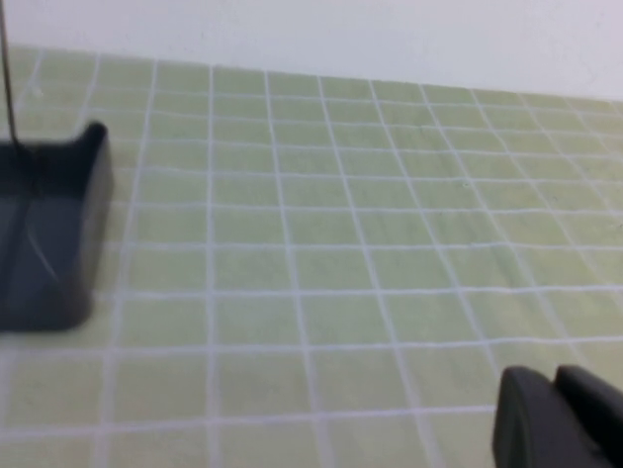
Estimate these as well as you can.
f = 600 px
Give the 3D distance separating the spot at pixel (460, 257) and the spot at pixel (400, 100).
24.5 centimeters.

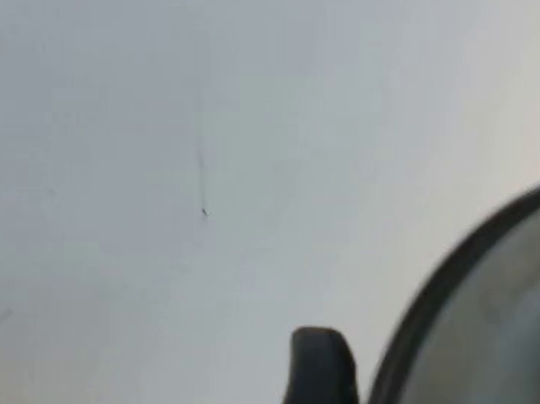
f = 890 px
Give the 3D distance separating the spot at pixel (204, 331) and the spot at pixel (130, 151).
20.3 centimeters.

